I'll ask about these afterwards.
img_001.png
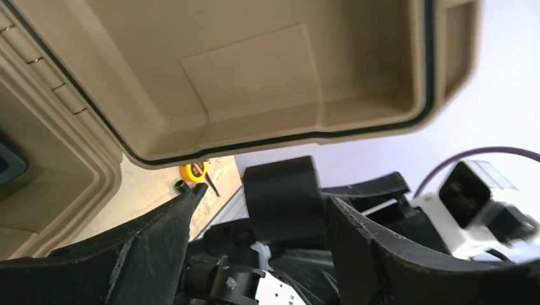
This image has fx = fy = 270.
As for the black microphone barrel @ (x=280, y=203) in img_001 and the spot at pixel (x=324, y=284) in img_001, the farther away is the spot at pixel (x=324, y=284) in img_001.
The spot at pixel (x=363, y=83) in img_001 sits 17.9 cm from the camera.
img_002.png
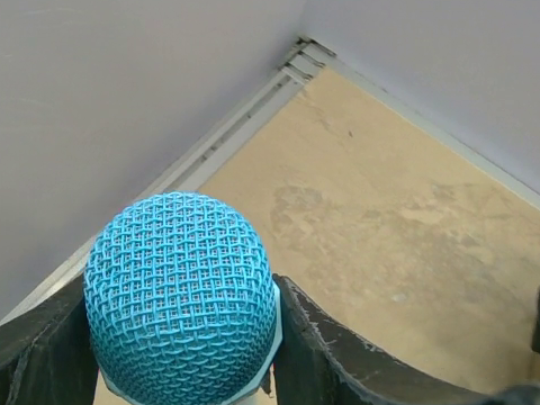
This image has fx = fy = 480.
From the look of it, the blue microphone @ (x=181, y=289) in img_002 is 11.6 cm from the camera.
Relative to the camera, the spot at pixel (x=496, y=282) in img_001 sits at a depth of 4.1 cm.
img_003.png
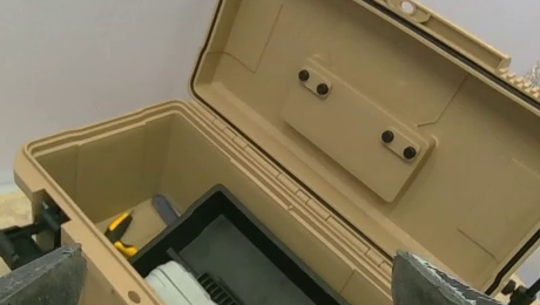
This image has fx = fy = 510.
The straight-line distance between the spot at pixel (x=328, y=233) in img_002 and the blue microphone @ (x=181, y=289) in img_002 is 45.3 cm.
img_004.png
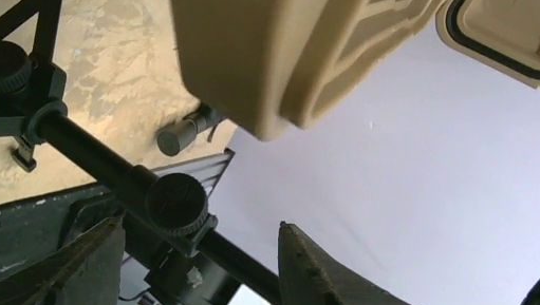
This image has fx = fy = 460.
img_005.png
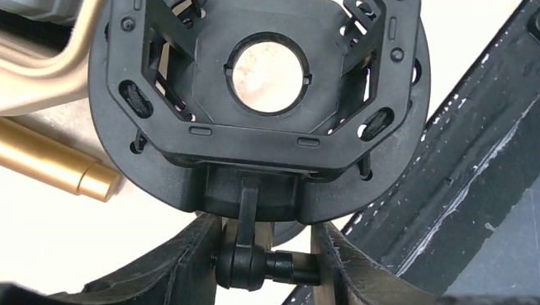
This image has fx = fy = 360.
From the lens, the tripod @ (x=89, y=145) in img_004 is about 18.2 cm away.
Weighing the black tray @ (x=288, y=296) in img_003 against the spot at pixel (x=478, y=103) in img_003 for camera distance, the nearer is the spot at pixel (x=478, y=103) in img_003.
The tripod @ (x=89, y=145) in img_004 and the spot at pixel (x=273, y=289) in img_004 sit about 9.5 cm from each other.
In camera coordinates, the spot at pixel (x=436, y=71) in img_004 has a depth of 68.6 cm.
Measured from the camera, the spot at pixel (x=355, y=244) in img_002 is 56.0 cm away.
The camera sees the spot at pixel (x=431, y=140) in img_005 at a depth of 30.9 cm.
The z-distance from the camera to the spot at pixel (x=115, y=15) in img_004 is 30.4 cm.
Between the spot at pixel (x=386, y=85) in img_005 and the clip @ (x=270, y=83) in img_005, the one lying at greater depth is the clip @ (x=270, y=83) in img_005.
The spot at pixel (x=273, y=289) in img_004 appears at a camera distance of 17.7 cm.
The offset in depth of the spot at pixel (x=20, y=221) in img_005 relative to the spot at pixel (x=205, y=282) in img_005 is 21.6 cm.
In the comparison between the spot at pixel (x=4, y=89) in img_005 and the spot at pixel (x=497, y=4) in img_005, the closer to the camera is the spot at pixel (x=4, y=89) in img_005.
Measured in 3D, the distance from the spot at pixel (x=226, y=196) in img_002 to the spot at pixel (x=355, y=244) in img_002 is 15.6 cm.
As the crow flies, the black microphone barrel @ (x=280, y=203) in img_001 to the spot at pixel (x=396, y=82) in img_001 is 10.4 cm.
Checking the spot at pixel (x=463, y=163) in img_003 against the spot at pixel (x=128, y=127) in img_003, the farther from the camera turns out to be the spot at pixel (x=128, y=127) in img_003.
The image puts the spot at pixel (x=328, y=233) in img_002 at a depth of 56.1 cm.
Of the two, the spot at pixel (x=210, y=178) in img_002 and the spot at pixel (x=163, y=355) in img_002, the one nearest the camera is the spot at pixel (x=163, y=355) in img_002.
